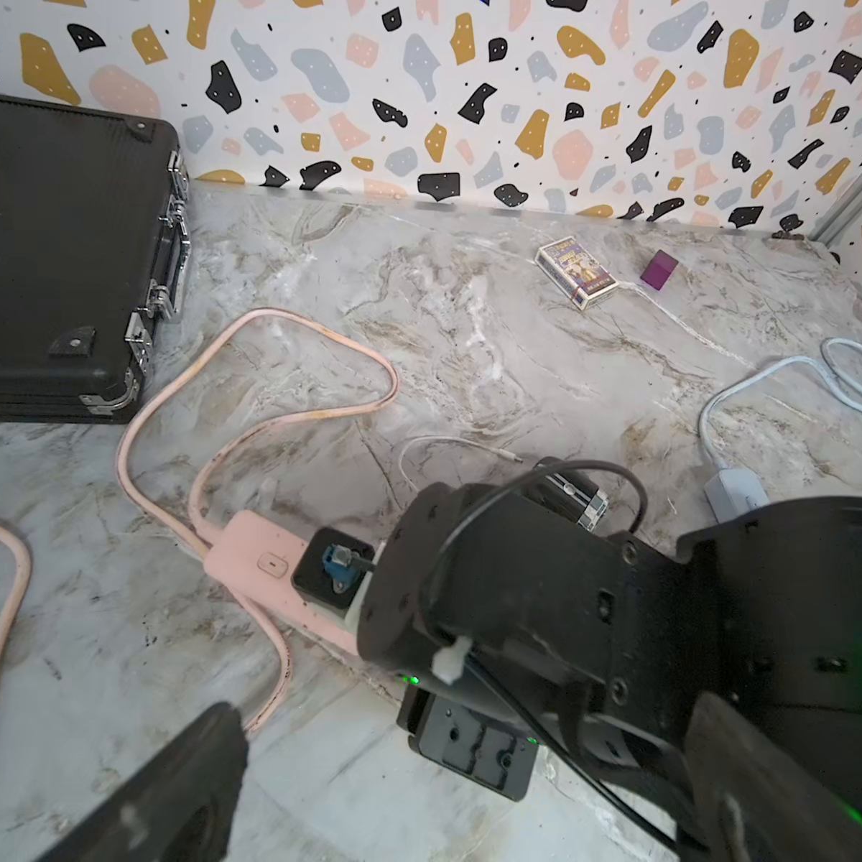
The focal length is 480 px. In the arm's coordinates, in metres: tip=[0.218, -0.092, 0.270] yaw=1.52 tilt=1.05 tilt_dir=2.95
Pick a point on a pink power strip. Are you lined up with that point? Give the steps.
Pink power strip: pixel (256, 554)
Where the gripper would land, going straight down: (367, 757)
Offset right in the picture ~ -0.071 m
Offset up in the picture ~ 0.075 m
Picture right, in the arm's axes = (cos(yaw), sin(yaw)) = (cos(1.52), sin(1.52)) = (0.051, 0.999)
Picture up, in the arm's axes = (-sin(yaw), cos(yaw)) = (-0.999, 0.051)
Move = offset right * picture right + offset up * picture up = -0.071 * (0.051, 0.999) + 0.075 * (-0.999, 0.051) = (-0.079, -0.067) m
Target = tip + move = (0.218, -0.092) + (-0.079, -0.067) = (0.139, -0.159) m
Length of the move = sqrt((-0.079)**2 + (-0.067)**2) = 0.104 m
Lined up (within 0.02 m)? 0.104 >= 0.02, so no
